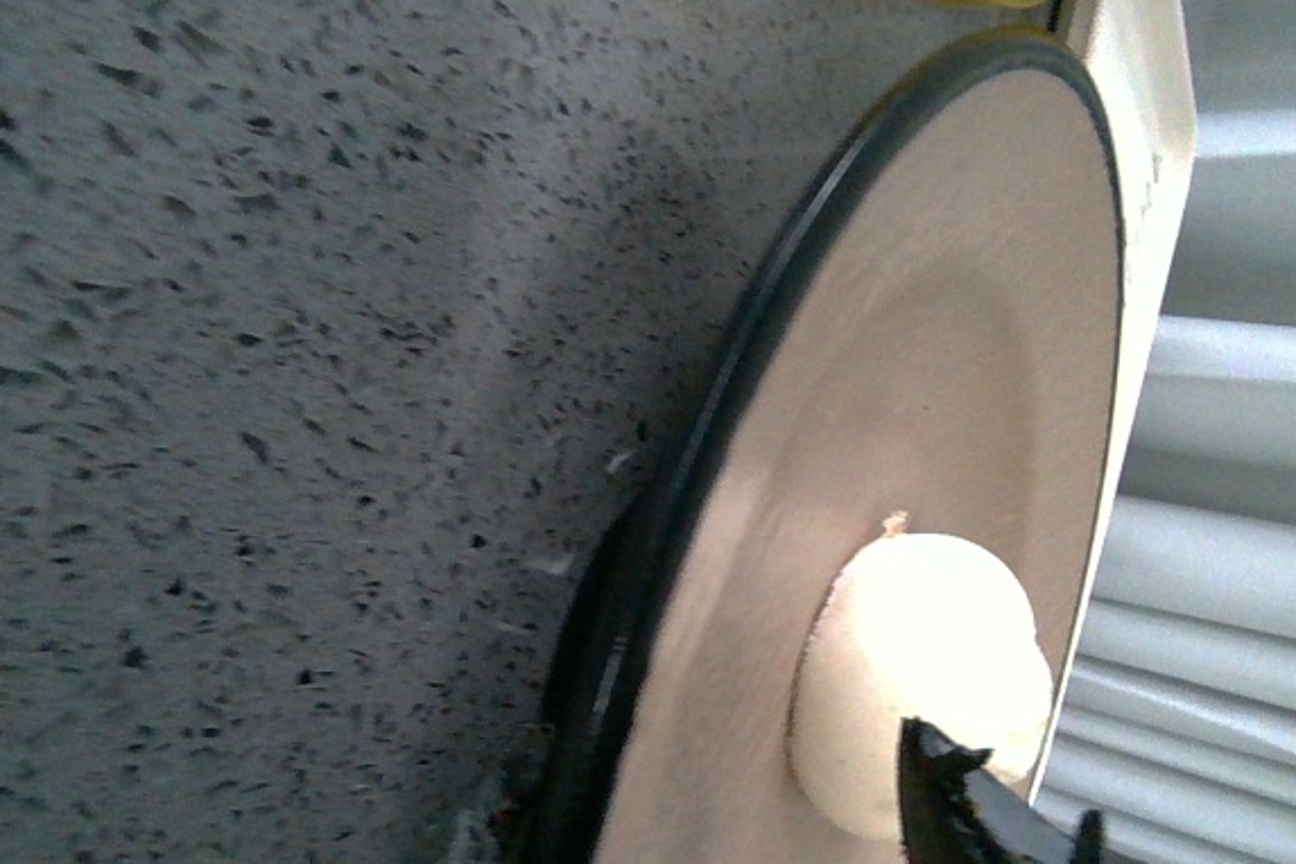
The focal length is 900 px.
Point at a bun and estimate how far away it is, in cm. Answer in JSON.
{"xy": [919, 650], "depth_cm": 15.1}
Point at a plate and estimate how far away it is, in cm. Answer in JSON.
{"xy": [910, 333], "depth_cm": 15.4}
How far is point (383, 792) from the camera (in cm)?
12.0
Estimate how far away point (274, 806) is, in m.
0.106
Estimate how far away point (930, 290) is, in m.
0.145
